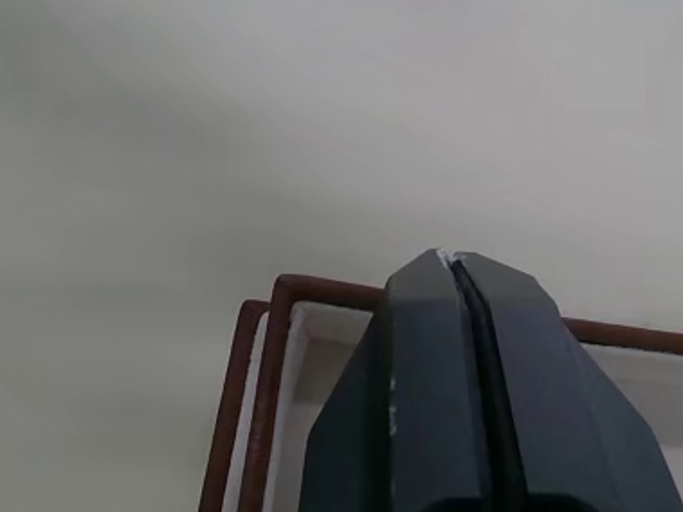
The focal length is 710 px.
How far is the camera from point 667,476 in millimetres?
63

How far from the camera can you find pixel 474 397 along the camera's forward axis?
6.6cm

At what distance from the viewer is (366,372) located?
0.236 ft

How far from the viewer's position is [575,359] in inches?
2.75

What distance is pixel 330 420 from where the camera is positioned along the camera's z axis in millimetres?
71

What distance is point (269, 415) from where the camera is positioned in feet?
0.411

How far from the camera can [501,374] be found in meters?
0.067

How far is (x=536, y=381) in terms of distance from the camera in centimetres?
6.6
